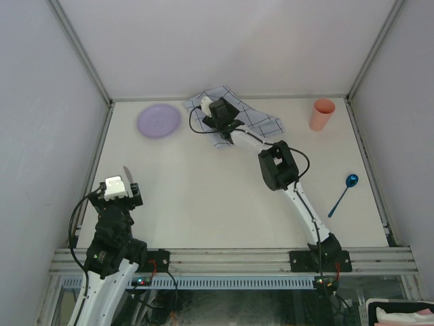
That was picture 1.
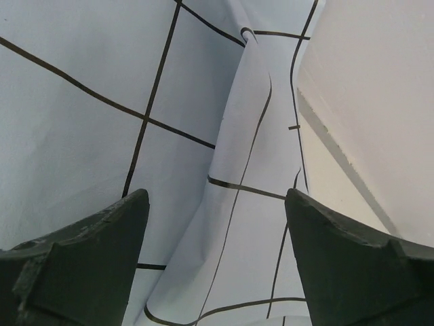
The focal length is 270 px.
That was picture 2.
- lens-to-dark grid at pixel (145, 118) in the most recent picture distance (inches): 6.0
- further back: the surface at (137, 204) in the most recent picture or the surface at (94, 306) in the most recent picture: surface at (137, 204) in the most recent picture
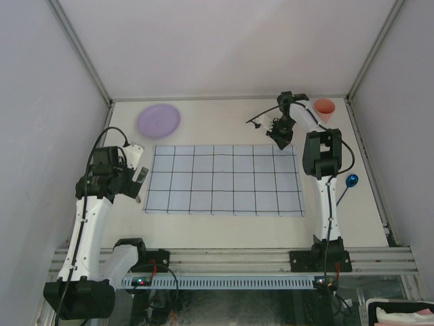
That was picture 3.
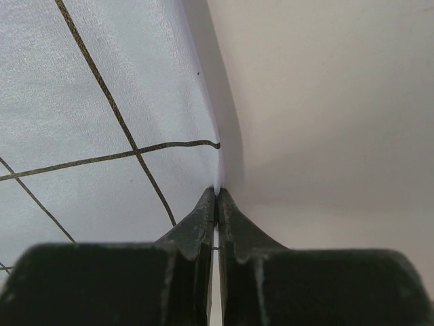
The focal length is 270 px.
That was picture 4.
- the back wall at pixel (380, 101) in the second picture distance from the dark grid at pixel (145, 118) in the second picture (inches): 8.2
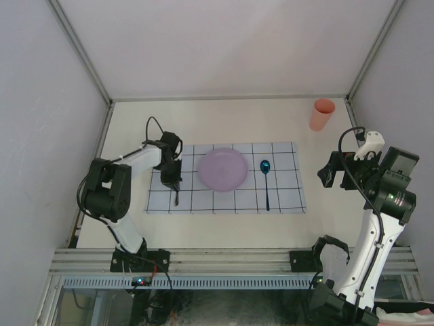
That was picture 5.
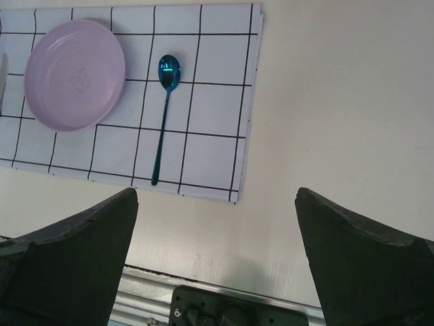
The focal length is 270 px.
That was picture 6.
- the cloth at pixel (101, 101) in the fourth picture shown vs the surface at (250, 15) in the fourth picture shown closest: surface at (250, 15) in the fourth picture shown
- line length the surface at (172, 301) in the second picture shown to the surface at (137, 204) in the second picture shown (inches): 2.6
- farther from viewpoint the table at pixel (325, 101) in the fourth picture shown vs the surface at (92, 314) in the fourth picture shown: table at pixel (325, 101) in the fourth picture shown
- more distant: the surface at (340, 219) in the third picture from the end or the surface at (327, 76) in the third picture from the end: surface at (340, 219) in the third picture from the end
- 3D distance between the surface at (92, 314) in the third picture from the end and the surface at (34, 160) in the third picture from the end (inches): 5.8
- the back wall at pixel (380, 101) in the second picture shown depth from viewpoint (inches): 9.4
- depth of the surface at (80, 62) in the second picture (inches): 5.1
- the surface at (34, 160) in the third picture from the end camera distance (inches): 5.7
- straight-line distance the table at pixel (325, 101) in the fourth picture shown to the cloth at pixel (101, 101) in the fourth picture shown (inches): 3.9
